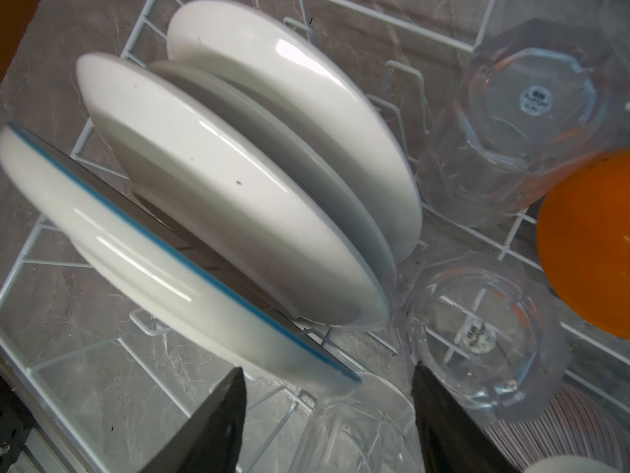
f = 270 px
I need to point straight at the orange bowl seen at <625, 222>. How much left/right, how much up/down?
A: 0.169 m right / 0.024 m up
B: 0.169 m left / 0.024 m up
C: 0.169 m right / 0.024 m down
D: 0.169 m left / 0.024 m down
-> A
How far forward of the tool tip is the orange bowl seen at <625, 222>, along the tool axis?
A: 0.185 m
B: 0.299 m
C: 0.071 m
D: 0.115 m
-> C
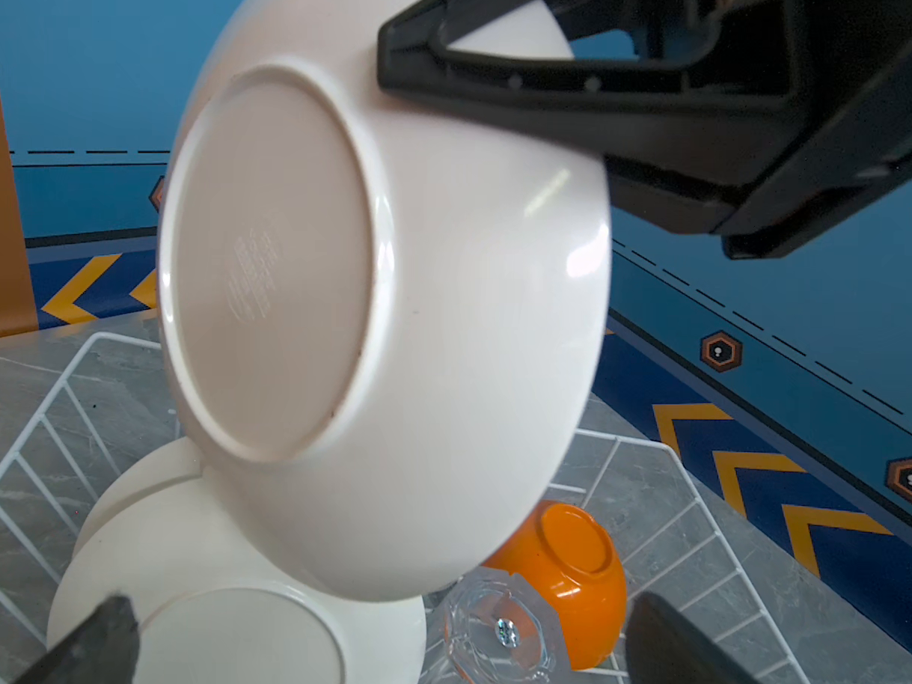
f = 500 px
I need to point straight at the white plate seen at <271, 664>. How much left/right, how much up/down?
A: 0.050 m right / 0.140 m down
B: 0.050 m left / 0.140 m up
C: 0.050 m right / 0.140 m up
D: 0.050 m left / 0.140 m down
-> D
How far forward of the tool tip is the white plate seen at <271, 664>, along the tool axis?
A: 0.082 m
B: 0.157 m
-> A
